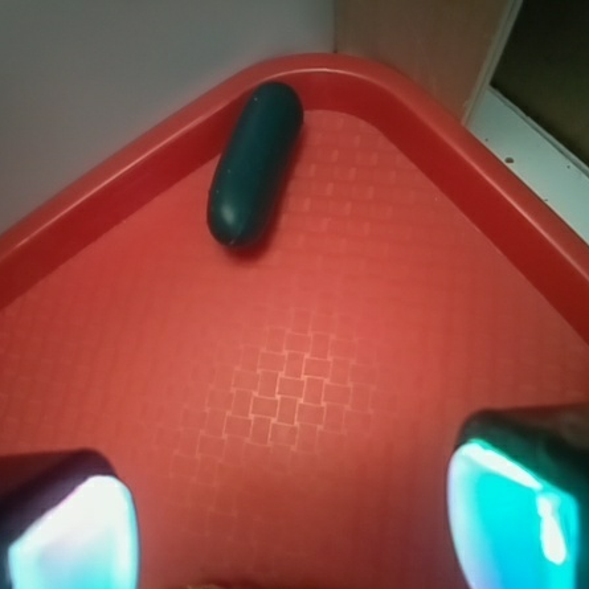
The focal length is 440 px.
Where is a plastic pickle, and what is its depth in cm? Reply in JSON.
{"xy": [254, 162], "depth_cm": 15.9}
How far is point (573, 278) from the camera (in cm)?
14.7
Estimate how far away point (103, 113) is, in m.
0.162
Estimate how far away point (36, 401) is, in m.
0.164
